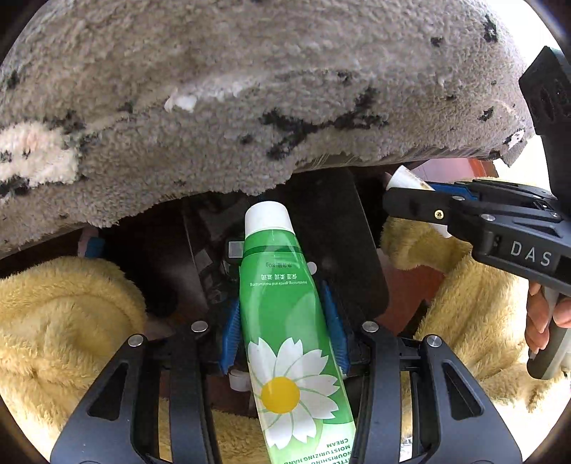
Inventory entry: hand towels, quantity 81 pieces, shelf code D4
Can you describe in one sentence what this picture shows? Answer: A black gripper holds a green container with a flower design above a dark area, with yellow fluffy fabric on both sides and a rough grey surface across the top.
Find the distance between the green hand cream tube at 286,303 and the point at 250,89. No need to be exact. Tell me briefly. Answer: roughly 10 centimetres
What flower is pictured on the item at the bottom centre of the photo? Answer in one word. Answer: Daisy
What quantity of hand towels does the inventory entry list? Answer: The entry lists 81 pieces of hand towels.
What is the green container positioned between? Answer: The two black gripper fingers
